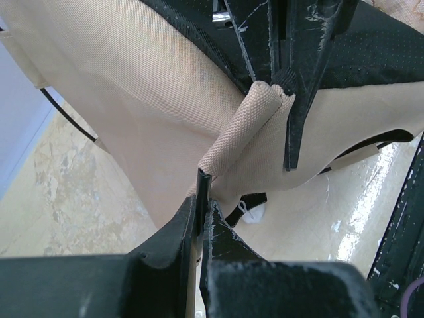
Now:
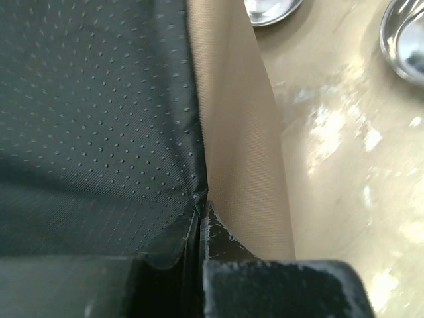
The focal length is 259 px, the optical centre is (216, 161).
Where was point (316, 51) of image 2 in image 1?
hidden
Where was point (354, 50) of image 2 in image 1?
hidden
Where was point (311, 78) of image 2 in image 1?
hidden
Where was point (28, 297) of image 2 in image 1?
on the gripper
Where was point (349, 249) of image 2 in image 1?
[316, 207]
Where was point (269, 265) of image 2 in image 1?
on the gripper
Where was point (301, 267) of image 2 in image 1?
on the gripper
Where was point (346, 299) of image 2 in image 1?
on the gripper
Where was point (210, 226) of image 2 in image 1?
on the gripper
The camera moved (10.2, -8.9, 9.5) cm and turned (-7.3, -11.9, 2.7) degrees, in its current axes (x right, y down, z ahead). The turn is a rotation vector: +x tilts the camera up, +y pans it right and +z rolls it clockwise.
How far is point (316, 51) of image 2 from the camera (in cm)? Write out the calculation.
In image 1: hidden, so can't triangulate
Depth: about 34.6 cm
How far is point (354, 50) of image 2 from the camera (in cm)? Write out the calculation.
In image 1: hidden, so can't triangulate
Depth: about 32.8 cm
